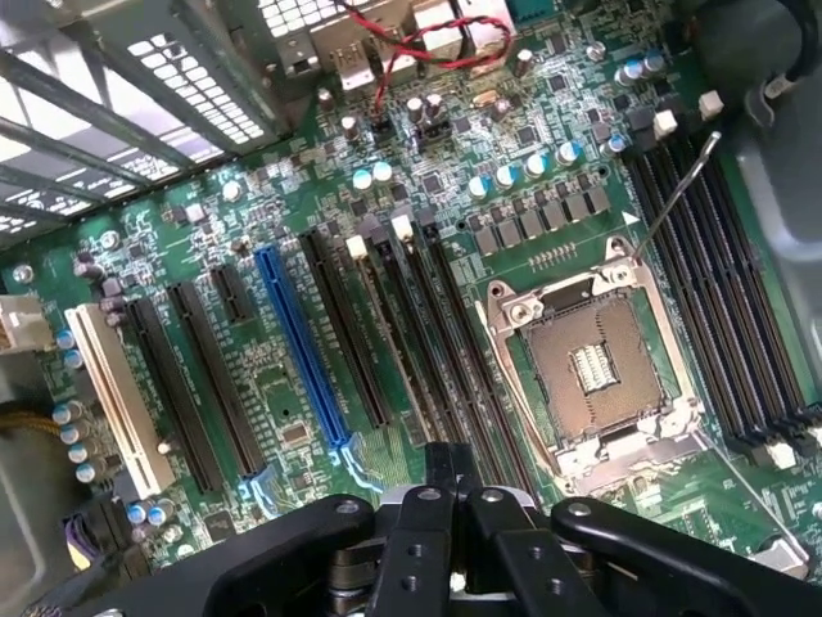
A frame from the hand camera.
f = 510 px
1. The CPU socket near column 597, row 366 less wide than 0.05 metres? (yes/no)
No.
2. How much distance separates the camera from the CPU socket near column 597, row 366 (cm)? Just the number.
22.3
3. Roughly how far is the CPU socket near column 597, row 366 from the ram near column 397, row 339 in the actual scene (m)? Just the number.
0.090
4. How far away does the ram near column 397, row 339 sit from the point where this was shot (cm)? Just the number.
22.2
